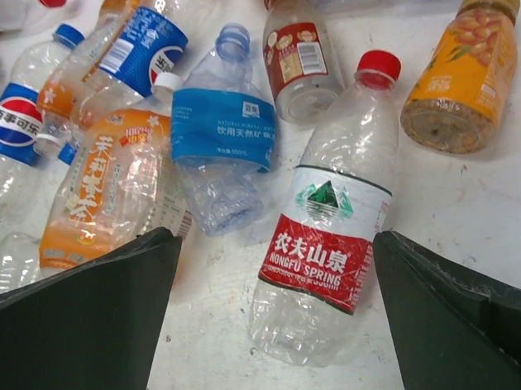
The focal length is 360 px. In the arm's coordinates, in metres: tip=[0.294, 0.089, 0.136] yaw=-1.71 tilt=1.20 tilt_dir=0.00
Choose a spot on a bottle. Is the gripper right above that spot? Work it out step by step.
Bottle: pixel (314, 268)
Where the gripper would land: (320, 257)
Gap right in the picture ≈ -0.004 m
Gap up in the picture ≈ -0.006 m
Picture right, in the arm's axes = (cos(yaw), sin(yaw)) = (cos(-1.71), sin(-1.71)) = (-0.139, -0.990)
Picture up, in the arm's axes = (-sin(yaw), cos(yaw)) = (0.990, -0.139)
Move = gap right × picture right + gap up × picture up = -0.004 × (-0.139, -0.990) + (-0.006) × (0.990, -0.139) = (-0.005, 0.005) m
Goal = tip + move = (0.294, 0.089) + (-0.005, 0.005) = (0.289, 0.094) m
Distance to move = √((-0.005)² + 0.005²) = 0.007 m
Lined up (within 0.02 m)? 0.007 < 0.02, so yes
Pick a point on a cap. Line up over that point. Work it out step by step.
Cap: pixel (378, 59)
Where the gripper would land: (320, 257)
Gap right in the picture ≈ 0.046 m
Gap up in the picture ≈ 0.141 m
Picture right, in the arm's axes = (cos(yaw), sin(yaw)) = (cos(-1.71), sin(-1.71)) = (-0.139, -0.990)
Picture up, in the arm's axes = (-sin(yaw), cos(yaw)) = (0.990, -0.139)
Move = gap right × picture right + gap up × picture up = 0.046 × (-0.139, -0.990) + 0.141 × (0.990, -0.139) = (0.133, -0.065) m
Goal = tip + move = (0.294, 0.089) + (0.133, -0.065) = (0.427, 0.024) m
Distance to move = √(0.133² + (-0.065)²) = 0.148 m
Lined up before moving (within 0.02 m)? 0.148 ≥ 0.02, so no
